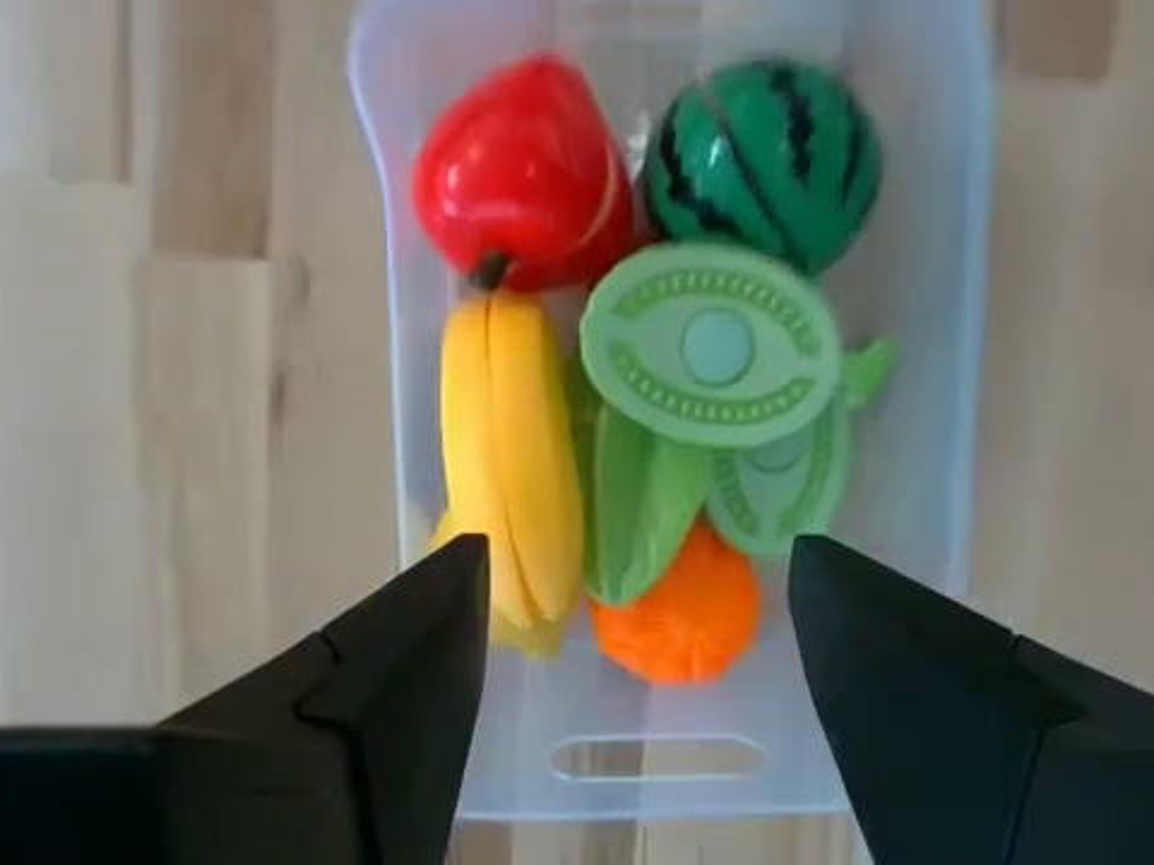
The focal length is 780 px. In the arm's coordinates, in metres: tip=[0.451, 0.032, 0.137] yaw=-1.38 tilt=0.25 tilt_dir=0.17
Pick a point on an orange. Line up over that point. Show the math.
Orange: pixel (676, 623)
Where the gripper would land: (624, 479)
Gap right in the image ≈ 0.016 m
Gap up in the image ≈ -0.045 m
Image right, in the arm's axes = (cos(yaw), sin(yaw)) = (cos(-1.38), sin(-1.38)) = (0.190, -0.982)
Image up, in the arm's axes = (-sin(yaw), cos(yaw)) = (0.982, 0.190)
Move = gap right * image right + gap up * image up = 0.016 * (0.190, -0.982) + (-0.045) * (0.982, 0.190) = (-0.041, -0.024) m
New position = tip + move = (0.451, 0.032) + (-0.041, -0.024) = (0.410, 0.008) m
Distance to move = sqrt((-0.041)^2 + (-0.024)^2) = 0.048 m
Already lined up (within 0.02 m)? 0.048 >= 0.02, so no
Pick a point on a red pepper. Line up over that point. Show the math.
Red pepper: pixel (520, 169)
Where the gripper would land: (624, 479)
Gap right in the image ≈ -0.026 m
Gap up in the image ≈ 0.079 m
Image right, in the arm's axes = (cos(yaw), sin(yaw)) = (cos(-1.38), sin(-1.38)) = (0.190, -0.982)
Image up, in the arm's axes = (-sin(yaw), cos(yaw)) = (0.982, 0.190)
Move = gap right * image right + gap up * image up = -0.026 * (0.190, -0.982) + 0.079 * (0.982, 0.190) = (0.073, 0.041) m
New position = tip + move = (0.451, 0.032) + (0.073, 0.041) = (0.524, 0.073) m
Distance to move = sqrt(0.073^2 + 0.041^2) = 0.084 m
Already lined up (within 0.02 m)? 0.084 >= 0.02, so no
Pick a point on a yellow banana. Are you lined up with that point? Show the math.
Yellow banana: pixel (510, 457)
Where the gripper would land: (624, 479)
Gap right in the image ≈ -0.029 m
Gap up in the image ≈ 0.007 m
Image right, in the arm's axes = (cos(yaw), sin(yaw)) = (cos(-1.38), sin(-1.38)) = (0.190, -0.982)
Image up, in the arm's axes = (-sin(yaw), cos(yaw)) = (0.982, 0.190)
Move = gap right * image right + gap up * image up = -0.029 * (0.190, -0.982) + 0.007 * (0.982, 0.190) = (0.001, 0.030) m
New position = tip + move = (0.451, 0.032) + (0.001, 0.030) = (0.452, 0.062) m
Distance to move = sqrt(0.001^2 + 0.030^2) = 0.030 m
Lined up (within 0.02 m)? 0.030 >= 0.02, so no
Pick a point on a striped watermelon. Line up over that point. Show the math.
Striped watermelon: pixel (765, 154)
Where the gripper would land: (624, 479)
Gap right in the image ≈ 0.035 m
Gap up in the image ≈ 0.081 m
Image right, in the arm's axes = (cos(yaw), sin(yaw)) = (cos(-1.38), sin(-1.38)) = (0.190, -0.982)
Image up, in the arm's axes = (-sin(yaw), cos(yaw)) = (0.982, 0.190)
Move = gap right * image right + gap up * image up = 0.035 * (0.190, -0.982) + 0.081 * (0.982, 0.190) = (0.086, -0.019) m
New position = tip + move = (0.451, 0.032) + (0.086, -0.019) = (0.537, 0.013) m
Distance to move = sqrt(0.086^2 + (-0.019)^2) = 0.088 m
Already lined up (within 0.02 m)? 0.088 >= 0.02, so no
